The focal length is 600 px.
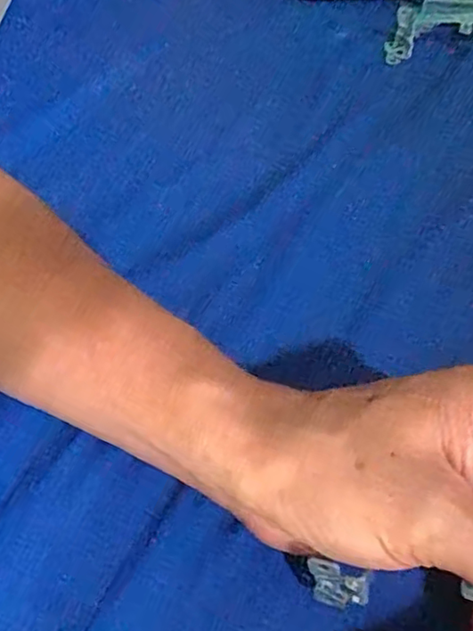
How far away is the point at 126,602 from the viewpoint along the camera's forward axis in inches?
10.25

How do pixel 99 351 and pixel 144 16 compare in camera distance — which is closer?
pixel 99 351

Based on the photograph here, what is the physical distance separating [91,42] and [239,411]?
2.290 ft

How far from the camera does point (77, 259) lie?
273 millimetres

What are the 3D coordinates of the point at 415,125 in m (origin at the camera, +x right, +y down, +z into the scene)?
(0.159, -0.170, 0.532)

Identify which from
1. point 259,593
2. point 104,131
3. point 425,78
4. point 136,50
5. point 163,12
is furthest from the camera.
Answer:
point 104,131

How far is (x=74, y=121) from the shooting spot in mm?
842

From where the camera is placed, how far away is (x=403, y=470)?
0.600ft

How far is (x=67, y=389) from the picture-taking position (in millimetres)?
252

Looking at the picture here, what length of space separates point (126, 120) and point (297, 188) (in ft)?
0.957

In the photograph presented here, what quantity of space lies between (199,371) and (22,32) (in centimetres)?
78.3

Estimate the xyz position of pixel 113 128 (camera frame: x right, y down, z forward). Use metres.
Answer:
(-0.172, -0.261, 0.825)

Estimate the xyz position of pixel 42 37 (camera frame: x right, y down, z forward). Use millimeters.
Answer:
(-268, -383, 809)

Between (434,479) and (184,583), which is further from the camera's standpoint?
(184,583)

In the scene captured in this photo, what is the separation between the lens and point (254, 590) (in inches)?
9.75

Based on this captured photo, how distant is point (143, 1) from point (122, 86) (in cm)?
15.0

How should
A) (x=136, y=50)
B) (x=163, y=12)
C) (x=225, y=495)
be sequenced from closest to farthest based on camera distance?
(x=225, y=495)
(x=163, y=12)
(x=136, y=50)

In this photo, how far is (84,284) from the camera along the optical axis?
0.261 m

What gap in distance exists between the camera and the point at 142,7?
658mm

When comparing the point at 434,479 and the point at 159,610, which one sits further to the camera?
the point at 159,610

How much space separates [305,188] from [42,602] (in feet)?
1.713

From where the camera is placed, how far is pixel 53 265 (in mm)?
265

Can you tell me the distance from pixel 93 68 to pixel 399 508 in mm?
757
